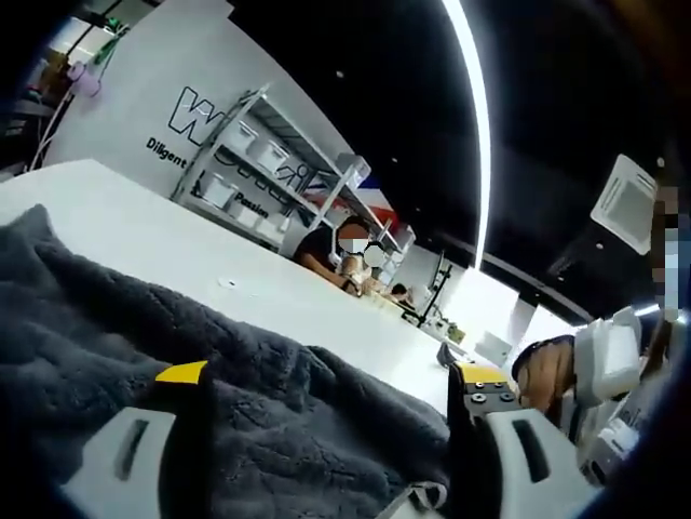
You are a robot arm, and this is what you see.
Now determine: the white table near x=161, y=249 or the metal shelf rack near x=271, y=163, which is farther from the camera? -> The metal shelf rack.
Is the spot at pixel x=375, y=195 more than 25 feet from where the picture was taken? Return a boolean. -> False
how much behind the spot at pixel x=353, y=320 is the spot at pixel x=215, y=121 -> 3.8 feet.
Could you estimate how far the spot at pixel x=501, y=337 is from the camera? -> 15.8 feet.
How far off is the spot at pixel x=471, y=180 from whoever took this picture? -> 9.2 feet.
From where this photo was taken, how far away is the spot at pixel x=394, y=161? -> 11.4 feet.
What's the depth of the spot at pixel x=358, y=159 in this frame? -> 9.4 feet.
